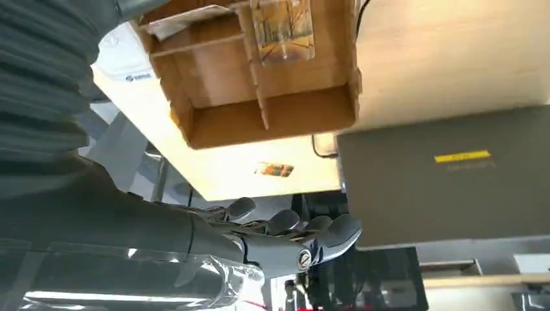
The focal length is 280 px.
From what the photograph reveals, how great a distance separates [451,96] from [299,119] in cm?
26.1

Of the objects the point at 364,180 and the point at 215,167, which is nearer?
the point at 364,180

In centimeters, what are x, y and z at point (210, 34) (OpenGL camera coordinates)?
(-6.1, 11.6, -26.2)

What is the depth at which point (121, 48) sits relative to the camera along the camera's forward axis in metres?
0.329

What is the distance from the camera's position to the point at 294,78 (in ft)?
1.046

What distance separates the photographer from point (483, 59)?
0.355m

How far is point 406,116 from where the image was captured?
452 mm

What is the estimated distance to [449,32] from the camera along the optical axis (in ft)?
1.044

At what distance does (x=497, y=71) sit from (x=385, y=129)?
163 mm

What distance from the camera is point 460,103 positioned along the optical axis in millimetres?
425

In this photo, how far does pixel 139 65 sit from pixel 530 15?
453 mm

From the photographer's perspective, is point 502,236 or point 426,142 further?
point 426,142

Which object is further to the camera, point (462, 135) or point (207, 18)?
point (462, 135)

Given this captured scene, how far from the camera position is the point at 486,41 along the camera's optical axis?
33.2 cm

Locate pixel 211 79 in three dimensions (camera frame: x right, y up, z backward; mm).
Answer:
(-74, 90, -322)

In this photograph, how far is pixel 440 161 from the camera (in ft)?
1.246

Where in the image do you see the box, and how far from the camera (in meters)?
(272, 97), 0.334 meters

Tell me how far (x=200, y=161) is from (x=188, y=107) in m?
0.263
